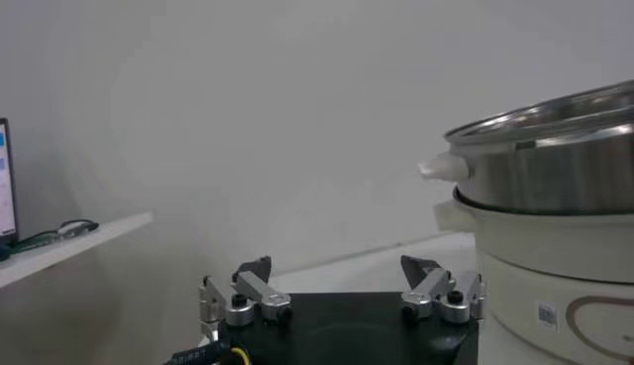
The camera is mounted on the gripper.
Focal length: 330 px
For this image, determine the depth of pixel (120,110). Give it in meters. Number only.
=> 0.676
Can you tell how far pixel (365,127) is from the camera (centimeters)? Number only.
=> 64.3
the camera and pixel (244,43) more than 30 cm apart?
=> yes
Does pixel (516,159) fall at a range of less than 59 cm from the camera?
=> yes
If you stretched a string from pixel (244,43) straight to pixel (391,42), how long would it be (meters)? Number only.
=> 0.285
